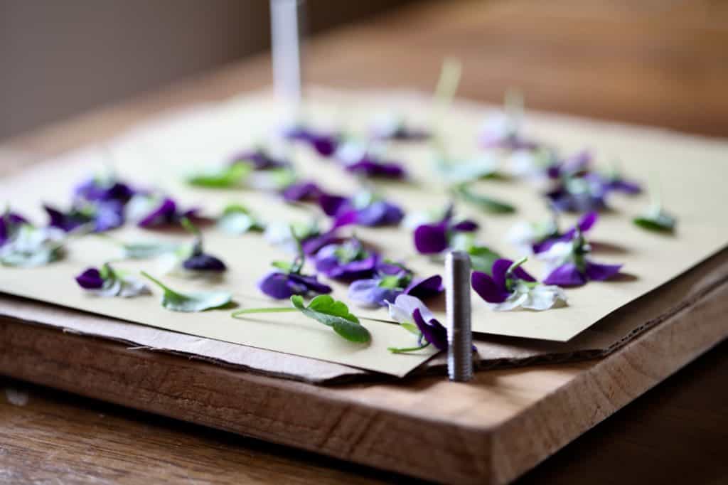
Query: distance from camera to the light purple flower at (574, 264), in cm?
Result: 48.6
Query: Determine the length of the green leaf at (190, 299). Answer in cm.
Result: 2.5
Query: The violet bloom at (514, 288): how long, in cm?
Result: 2.7
Query: Looking at the metal bolt thread at (458, 315), how wide is it, in cm?
Result: 0.5
